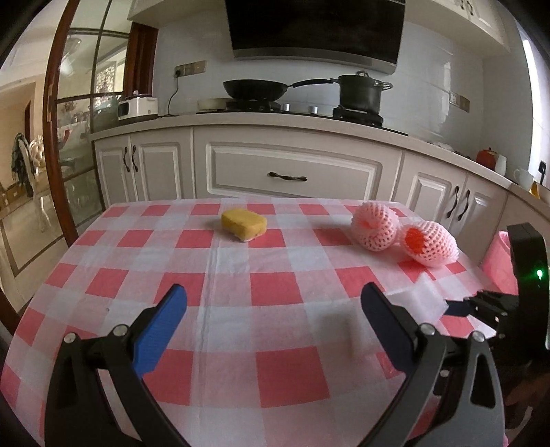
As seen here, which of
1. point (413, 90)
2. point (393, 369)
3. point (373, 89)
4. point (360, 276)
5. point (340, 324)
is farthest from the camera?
point (413, 90)

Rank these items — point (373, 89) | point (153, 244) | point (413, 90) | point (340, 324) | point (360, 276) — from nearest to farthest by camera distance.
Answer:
1. point (340, 324)
2. point (360, 276)
3. point (153, 244)
4. point (373, 89)
5. point (413, 90)

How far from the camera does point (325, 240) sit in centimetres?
34.8

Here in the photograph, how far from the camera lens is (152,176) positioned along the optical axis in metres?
0.837

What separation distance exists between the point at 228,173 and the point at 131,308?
63.5cm

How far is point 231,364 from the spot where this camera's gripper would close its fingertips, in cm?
9.8

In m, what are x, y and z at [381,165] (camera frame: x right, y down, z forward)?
(0.348, -0.198, 0.609)

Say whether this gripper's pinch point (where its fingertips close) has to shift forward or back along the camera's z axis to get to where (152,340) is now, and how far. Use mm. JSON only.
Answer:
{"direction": "back", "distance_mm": 60}

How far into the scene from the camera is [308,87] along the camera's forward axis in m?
1.013

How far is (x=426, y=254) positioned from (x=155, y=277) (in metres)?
0.383

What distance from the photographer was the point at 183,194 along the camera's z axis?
847 millimetres

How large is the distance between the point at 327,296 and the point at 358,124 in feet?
1.759

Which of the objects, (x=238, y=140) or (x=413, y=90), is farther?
(x=413, y=90)

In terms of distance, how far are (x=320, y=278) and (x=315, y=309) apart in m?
0.053

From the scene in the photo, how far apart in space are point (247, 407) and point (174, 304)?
10.9 centimetres

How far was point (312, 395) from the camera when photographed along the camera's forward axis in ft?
0.432

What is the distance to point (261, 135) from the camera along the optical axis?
65.6 centimetres

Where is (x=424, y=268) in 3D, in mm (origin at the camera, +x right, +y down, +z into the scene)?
(252, 71, 286)

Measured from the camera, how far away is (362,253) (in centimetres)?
31.9

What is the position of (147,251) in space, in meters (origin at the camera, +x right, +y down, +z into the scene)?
(-0.197, 0.039, 0.284)

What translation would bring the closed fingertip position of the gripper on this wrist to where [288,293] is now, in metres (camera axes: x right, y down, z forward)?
(0.017, 0.044, 0.110)

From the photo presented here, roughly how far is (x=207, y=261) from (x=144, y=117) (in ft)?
4.014

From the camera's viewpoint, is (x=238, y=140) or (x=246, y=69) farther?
(x=246, y=69)

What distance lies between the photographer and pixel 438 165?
545 millimetres

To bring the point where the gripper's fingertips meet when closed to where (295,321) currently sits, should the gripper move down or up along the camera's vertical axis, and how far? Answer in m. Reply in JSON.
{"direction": "down", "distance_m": 0.064}

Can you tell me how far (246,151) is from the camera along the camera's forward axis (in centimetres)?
69.8

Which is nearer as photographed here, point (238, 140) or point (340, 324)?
point (340, 324)
